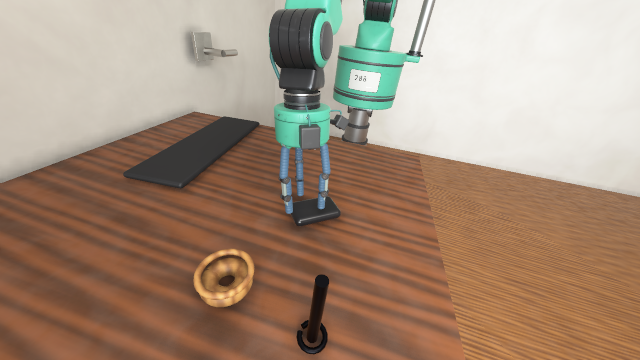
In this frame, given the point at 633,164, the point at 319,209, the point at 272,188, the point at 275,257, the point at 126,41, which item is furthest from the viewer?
the point at 633,164

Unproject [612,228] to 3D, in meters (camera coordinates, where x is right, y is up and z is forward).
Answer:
(2.377, -0.394, 1.885)

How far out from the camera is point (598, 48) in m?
1.927

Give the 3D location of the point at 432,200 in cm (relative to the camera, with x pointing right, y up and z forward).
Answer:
(94.9, -17.3, 195.6)

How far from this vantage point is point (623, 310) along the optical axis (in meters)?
1.262

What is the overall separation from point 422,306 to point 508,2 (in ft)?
8.792

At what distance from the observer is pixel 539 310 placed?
1.211 m

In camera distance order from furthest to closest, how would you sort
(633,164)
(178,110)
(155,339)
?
(633,164), (178,110), (155,339)

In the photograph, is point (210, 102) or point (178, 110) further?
point (210, 102)

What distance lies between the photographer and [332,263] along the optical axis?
0.427 m

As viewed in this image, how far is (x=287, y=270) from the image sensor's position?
405 millimetres

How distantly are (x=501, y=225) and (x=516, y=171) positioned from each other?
121.8cm

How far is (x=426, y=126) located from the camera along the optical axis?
258.2 cm

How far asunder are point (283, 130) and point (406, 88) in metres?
2.436

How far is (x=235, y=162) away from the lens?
692 millimetres

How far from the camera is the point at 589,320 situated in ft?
3.913

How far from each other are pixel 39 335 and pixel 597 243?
2798 millimetres

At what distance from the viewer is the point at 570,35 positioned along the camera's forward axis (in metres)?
1.931

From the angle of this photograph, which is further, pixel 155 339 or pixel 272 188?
pixel 272 188

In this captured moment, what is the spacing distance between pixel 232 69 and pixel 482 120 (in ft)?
8.065

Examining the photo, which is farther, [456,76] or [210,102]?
[456,76]

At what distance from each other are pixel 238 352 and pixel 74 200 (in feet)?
1.622

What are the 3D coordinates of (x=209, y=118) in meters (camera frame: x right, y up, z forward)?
(-0.461, 0.256, 0.967)
